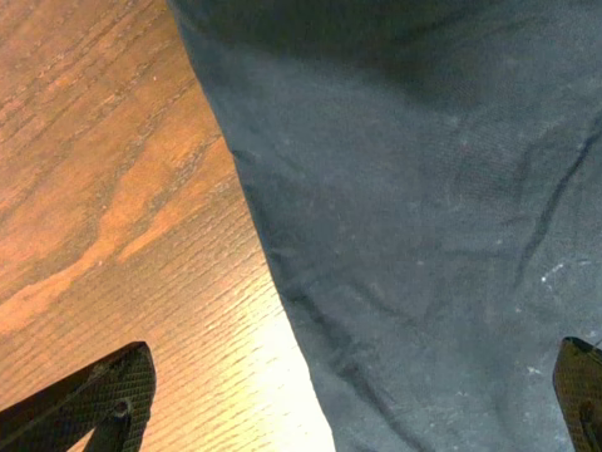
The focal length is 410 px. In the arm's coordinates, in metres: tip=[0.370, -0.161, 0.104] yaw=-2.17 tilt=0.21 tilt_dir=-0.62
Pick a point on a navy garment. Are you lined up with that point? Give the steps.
Navy garment: pixel (493, 148)
Going straight down, the gripper lands at: (351, 247)
Gap right in the image: about 0.060 m
Gap up in the image: about 0.049 m
Image right, in the arm's axes = (cos(yaw), sin(yaw)) = (cos(-2.17), sin(-2.17)) = (-0.564, -0.826)
Image up, in the arm's axes = (-sin(yaw), cos(yaw)) = (0.826, -0.564)
Move = gap right * image right + gap up * image up = 0.060 * (-0.564, -0.826) + 0.049 * (0.826, -0.564) = (0.007, -0.077) m
Goal = tip + move = (0.370, -0.161) + (0.007, -0.077) = (0.377, -0.238) m
Distance to move = sqrt(0.007^2 + (-0.077)^2) = 0.077 m
Lined up (within 0.02 m)? 0.077 >= 0.02, so no
